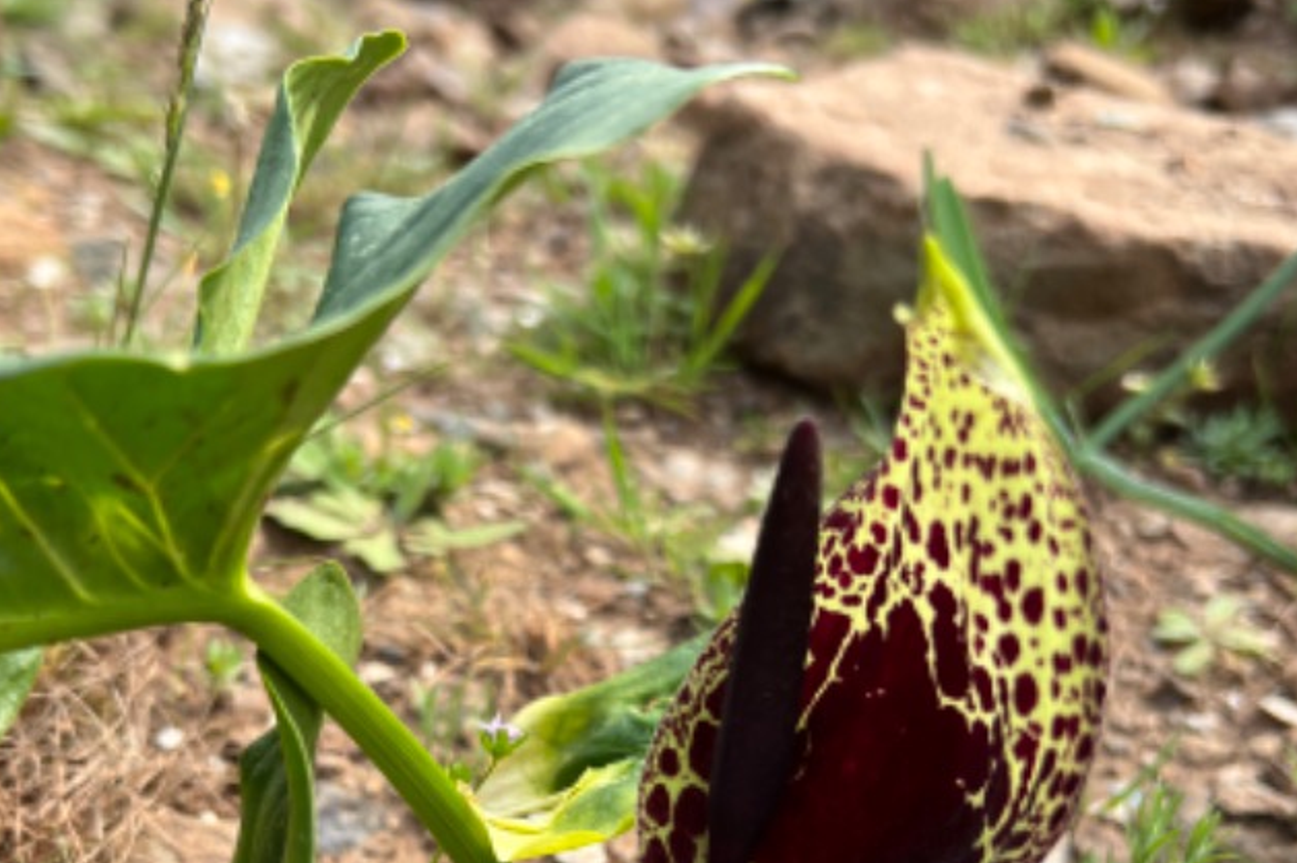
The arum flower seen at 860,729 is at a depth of 520 millimeters.
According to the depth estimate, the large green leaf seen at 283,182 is 484 millimeters from the camera.
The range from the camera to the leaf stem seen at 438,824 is 532 millimeters.
